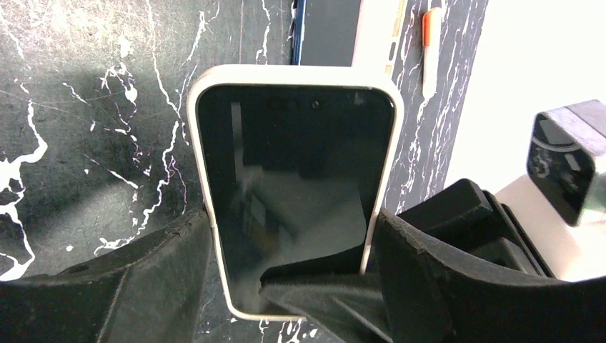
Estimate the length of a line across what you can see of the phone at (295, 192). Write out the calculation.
Actual size ~ 7.3 cm
Endpoints: (203, 192), (384, 192)
Size in the image = 384 - 203 = 181 px
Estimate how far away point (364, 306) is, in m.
0.16
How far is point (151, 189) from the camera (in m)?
0.17
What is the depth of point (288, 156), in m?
0.12
